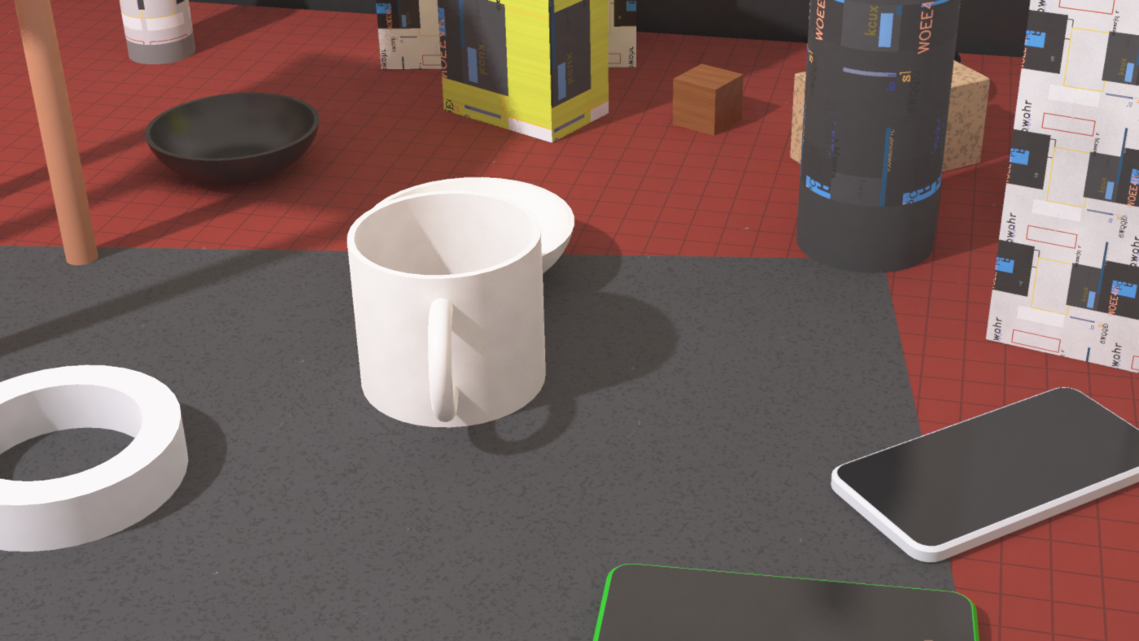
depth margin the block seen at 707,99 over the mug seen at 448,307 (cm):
31.8
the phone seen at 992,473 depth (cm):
68.2
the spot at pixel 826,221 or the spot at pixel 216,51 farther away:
spot at pixel 216,51
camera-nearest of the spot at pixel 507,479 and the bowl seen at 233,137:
spot at pixel 507,479
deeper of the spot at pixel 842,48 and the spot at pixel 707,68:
spot at pixel 707,68
